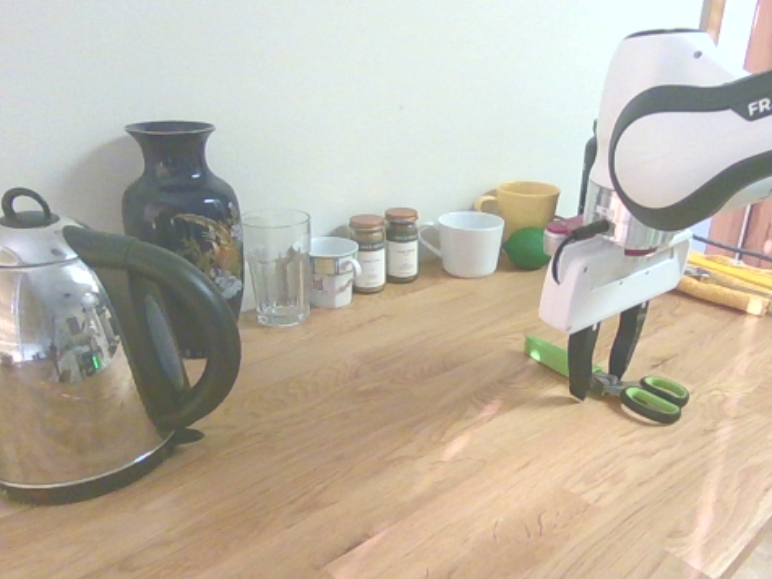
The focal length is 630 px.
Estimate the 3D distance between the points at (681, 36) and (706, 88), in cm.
12.0
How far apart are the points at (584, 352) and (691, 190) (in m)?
0.239
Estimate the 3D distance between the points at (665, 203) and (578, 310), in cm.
16.1
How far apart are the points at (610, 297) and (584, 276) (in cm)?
5.8
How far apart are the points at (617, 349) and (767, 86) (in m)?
0.367
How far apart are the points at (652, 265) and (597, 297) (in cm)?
8.8
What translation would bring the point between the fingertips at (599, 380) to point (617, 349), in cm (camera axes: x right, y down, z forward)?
2.2, -3.3, 1.3
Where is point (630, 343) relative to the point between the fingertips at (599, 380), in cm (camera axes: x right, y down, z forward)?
3.3, -4.1, -0.3
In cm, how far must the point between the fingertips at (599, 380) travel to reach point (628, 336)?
5.7
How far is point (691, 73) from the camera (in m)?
0.498
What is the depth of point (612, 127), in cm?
53.7
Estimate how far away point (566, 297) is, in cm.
55.3
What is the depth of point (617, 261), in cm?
58.1
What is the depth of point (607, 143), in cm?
54.7
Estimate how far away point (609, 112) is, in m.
0.537
